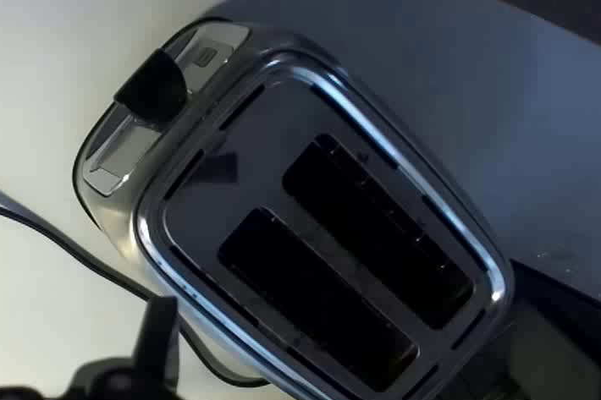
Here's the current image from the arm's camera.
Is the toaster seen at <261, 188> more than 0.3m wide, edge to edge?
nope
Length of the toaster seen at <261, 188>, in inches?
I make the toaster seen at <261, 188> about 10.0in.
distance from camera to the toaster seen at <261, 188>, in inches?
That's 12.5in.
